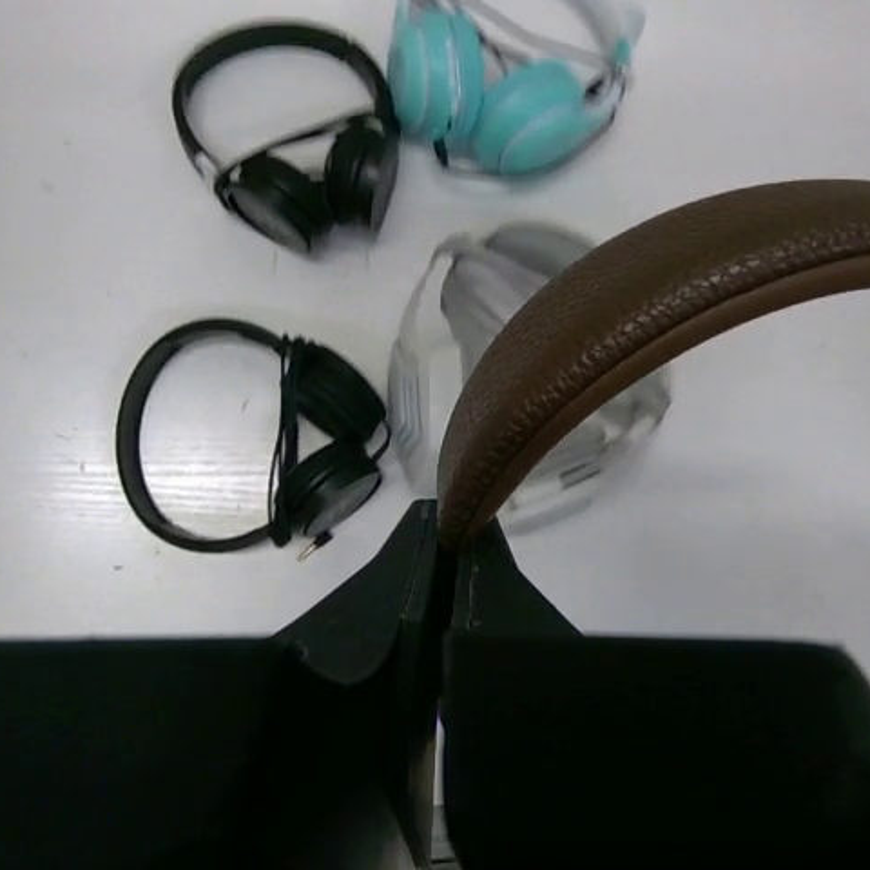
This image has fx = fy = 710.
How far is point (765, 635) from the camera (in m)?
0.55
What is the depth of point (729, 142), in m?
0.59
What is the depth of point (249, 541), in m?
0.44
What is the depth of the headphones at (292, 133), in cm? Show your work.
True size ≈ 13.9 cm
Edges: (195, 164), (390, 103)
Size in the image = sqrt((390 - 195)^2 + (164 - 103)^2) = 204 px
Depth = focal length * true size / size in the image = 710 * 13.9 / 204 = 48.4 cm
